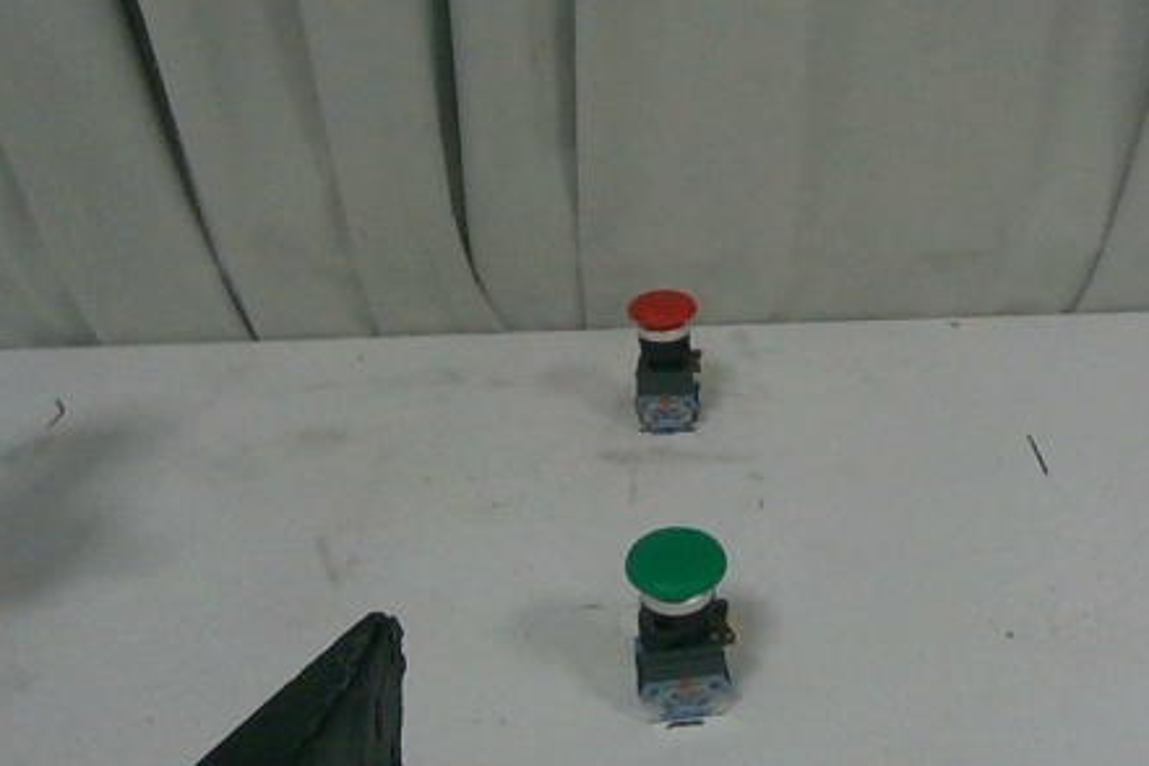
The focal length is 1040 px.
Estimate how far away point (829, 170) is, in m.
0.634
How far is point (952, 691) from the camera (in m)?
0.428
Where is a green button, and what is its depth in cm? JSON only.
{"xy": [676, 566], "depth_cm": 38.4}
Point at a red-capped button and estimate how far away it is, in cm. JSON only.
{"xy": [663, 308], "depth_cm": 57.1}
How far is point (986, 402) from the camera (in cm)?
61.8
